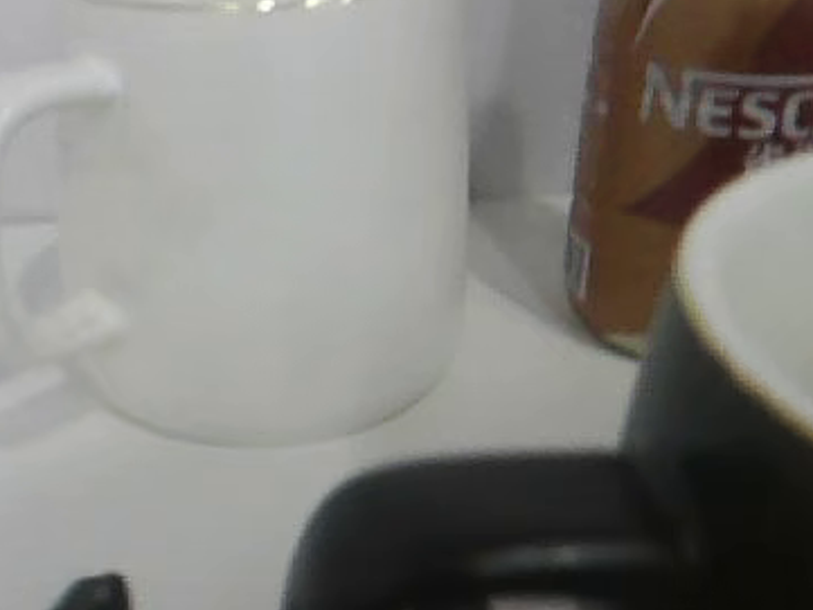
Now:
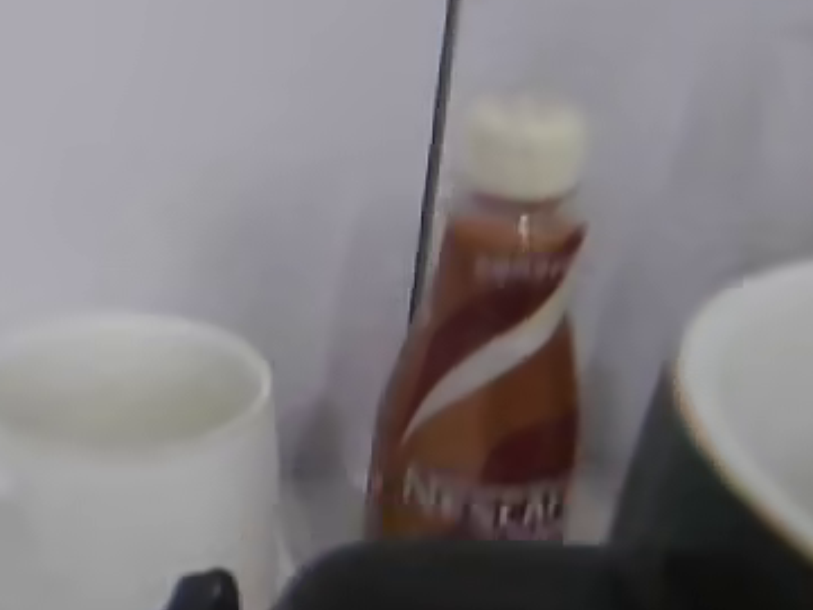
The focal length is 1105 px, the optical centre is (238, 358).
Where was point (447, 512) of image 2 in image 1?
[705, 123]
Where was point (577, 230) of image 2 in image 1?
out of view
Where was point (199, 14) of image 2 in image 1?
out of view
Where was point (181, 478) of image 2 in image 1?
[345, 50]
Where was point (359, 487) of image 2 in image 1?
[549, 211]
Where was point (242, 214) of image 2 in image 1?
out of view
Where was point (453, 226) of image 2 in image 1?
out of view
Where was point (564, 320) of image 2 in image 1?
out of view
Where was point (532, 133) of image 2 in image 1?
out of view
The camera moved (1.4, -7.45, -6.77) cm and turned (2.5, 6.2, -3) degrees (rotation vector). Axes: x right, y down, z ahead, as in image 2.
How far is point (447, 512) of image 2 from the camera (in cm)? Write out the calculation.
Same point in image 1: (705, 123)
Lens distortion: small
Corrected for the turn = (705, 123) rotated by (-2.5, -6.2, 3) degrees = (577, 202)
Disparity in y = 202 - 512 = -310 px
Pixels from centre = 202 - 358 = -156 px
Depth = (focal length * move down - pixels from centre * move ahead) / disparity = (1105 * (-7.45) - (-156) * (-6.77)) / (-310) = (-8232.25 - 1056.12) / (-310) = -9288.37 / (-310) = 30.0 cm
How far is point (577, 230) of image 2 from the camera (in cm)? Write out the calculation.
Same point in image 1: out of view, so can't triangulate
Estimated depth ~ 28.7 cm
